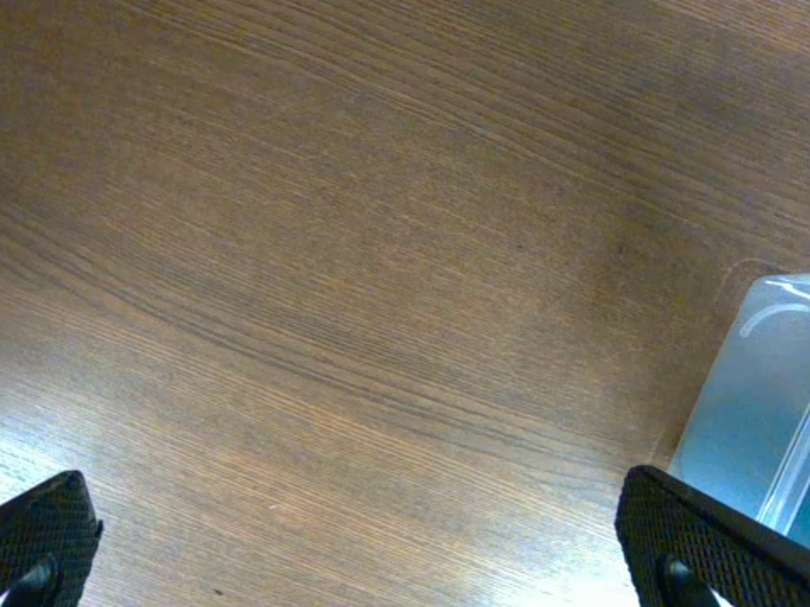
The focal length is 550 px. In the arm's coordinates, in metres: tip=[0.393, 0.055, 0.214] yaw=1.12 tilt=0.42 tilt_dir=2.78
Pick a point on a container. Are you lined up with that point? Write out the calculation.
Container: at (790, 444)
Going straight down, the gripper lands at: (374, 347)
Offset right in the image ≈ 0.164 m
Offset up in the image ≈ -0.024 m
Image right, in the arm's axes = (cos(yaw), sin(yaw)) = (cos(1.12), sin(1.12)) = (0.436, 0.900)
Image up, in the arm's axes = (-sin(yaw), cos(yaw)) = (-0.900, 0.436)
Move = offset right × image right + offset up × image up = 0.164 × (0.436, 0.900) + (-0.024) × (-0.900, 0.436) = (0.093, 0.137) m
Goal = tip + move = (0.393, 0.055) + (0.093, 0.137) = (0.486, 0.192) m
Distance to move = √(0.093² + 0.137²) = 0.166 m
Lined up (within 0.02 m)? 0.166 ≥ 0.02, so no
